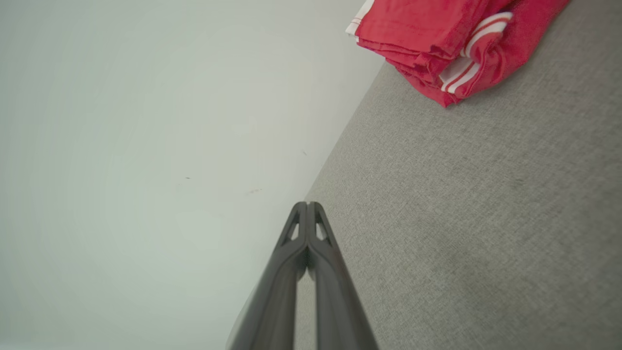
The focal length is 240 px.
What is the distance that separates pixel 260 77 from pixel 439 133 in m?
0.45

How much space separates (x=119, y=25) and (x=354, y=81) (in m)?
0.50

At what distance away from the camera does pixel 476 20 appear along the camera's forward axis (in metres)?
0.14

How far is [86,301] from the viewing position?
830mm

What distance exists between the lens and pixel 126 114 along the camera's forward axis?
546mm

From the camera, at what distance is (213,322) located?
0.91 m

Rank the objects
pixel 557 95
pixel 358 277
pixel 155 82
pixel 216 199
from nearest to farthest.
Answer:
pixel 557 95, pixel 358 277, pixel 155 82, pixel 216 199

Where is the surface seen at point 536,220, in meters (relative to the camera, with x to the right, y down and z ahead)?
(0.117, 0.014, 0.114)

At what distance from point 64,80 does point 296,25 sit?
0.52 meters

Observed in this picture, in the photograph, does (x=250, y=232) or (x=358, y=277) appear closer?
(x=358, y=277)

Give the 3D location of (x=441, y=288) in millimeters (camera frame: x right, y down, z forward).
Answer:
(85, 60, 145)

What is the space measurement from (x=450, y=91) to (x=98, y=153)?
2.452ft

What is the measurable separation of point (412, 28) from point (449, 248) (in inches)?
6.71

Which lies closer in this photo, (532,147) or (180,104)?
(532,147)

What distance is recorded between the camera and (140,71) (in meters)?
0.51

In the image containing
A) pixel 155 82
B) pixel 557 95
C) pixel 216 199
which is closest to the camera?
pixel 557 95

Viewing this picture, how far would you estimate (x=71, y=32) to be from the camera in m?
0.46

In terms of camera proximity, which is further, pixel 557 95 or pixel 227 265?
pixel 227 265

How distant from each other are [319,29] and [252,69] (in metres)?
0.16

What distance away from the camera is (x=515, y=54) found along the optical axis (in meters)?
0.14

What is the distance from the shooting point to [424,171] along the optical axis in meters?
0.19

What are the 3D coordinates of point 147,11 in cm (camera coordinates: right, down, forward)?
(-31.1, -35.9, 45.7)

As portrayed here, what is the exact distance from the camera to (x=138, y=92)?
526 mm
